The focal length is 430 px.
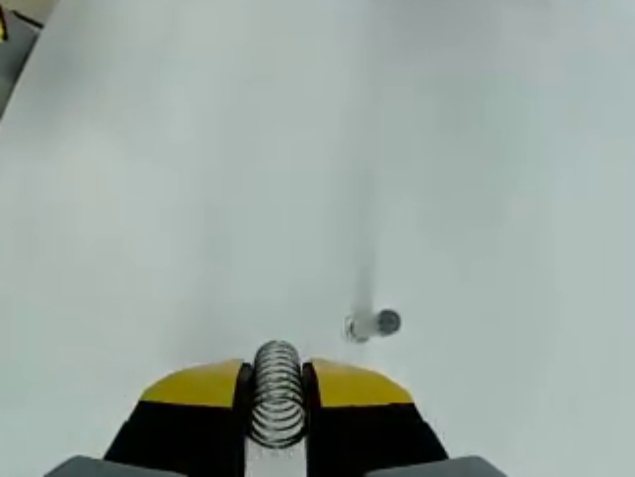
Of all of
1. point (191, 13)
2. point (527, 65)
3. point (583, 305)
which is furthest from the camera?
point (527, 65)

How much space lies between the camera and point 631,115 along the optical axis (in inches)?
12.10

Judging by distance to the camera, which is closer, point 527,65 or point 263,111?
point 263,111

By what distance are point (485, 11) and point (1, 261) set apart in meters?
0.422

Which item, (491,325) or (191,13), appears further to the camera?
(191,13)

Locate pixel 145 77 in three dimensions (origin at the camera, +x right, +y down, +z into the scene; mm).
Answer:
(-117, -109, 258)

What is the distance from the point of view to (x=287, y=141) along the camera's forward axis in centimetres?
25.8

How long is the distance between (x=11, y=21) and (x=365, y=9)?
0.953ft

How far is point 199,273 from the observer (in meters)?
0.231

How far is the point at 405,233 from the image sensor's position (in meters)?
0.252

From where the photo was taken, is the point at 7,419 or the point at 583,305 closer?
the point at 7,419

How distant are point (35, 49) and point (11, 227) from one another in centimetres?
15.0

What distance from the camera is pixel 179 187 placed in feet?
0.793

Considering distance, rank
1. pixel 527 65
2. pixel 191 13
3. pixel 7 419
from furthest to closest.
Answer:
pixel 527 65, pixel 191 13, pixel 7 419

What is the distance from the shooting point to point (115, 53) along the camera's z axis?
0.857 ft

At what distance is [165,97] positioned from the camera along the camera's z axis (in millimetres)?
256

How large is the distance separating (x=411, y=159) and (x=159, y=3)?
8.87 inches

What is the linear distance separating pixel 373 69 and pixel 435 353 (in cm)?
19.2

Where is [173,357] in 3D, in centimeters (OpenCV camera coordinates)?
(-7.7, 6.7, 21.8)

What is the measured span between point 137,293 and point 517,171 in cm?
25.8

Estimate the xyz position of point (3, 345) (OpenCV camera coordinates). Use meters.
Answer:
(-0.188, 0.074, 0.203)

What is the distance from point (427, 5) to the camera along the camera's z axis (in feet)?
0.999

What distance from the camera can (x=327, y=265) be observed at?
0.241 m
